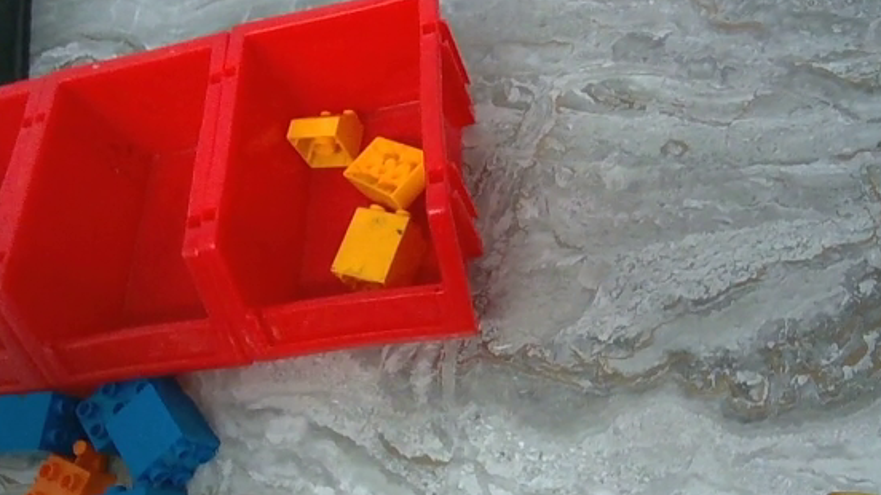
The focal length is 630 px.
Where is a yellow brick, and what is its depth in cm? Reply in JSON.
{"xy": [380, 253], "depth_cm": 31.8}
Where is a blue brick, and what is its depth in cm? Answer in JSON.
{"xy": [29, 420], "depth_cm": 33.3}
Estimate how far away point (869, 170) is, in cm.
31.4
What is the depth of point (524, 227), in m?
0.35
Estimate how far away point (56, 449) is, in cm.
33.3
